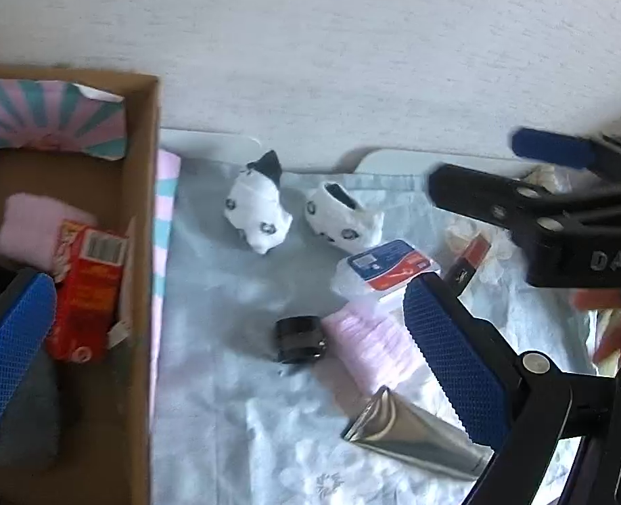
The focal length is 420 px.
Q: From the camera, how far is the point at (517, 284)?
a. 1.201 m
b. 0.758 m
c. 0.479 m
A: c
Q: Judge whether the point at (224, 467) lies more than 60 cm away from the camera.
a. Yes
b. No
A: b
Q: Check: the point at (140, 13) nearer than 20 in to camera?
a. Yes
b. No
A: a
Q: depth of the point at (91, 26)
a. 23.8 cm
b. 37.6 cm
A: a
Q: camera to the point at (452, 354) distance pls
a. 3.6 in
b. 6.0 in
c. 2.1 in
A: a
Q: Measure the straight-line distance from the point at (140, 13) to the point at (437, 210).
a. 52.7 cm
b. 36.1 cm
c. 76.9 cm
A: b
